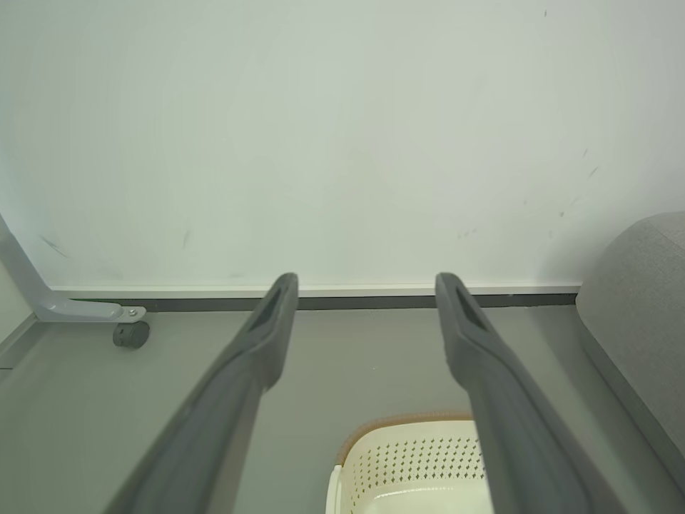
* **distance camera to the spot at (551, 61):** 20.4 inches.
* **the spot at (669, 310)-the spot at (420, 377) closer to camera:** The spot at (669, 310).
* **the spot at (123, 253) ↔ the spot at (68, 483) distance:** 15.9 inches.
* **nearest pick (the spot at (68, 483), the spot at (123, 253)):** The spot at (68, 483).
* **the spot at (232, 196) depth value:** 25.3 inches.
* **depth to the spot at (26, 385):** 25.2 inches.
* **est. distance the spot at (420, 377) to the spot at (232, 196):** 19.4 inches.
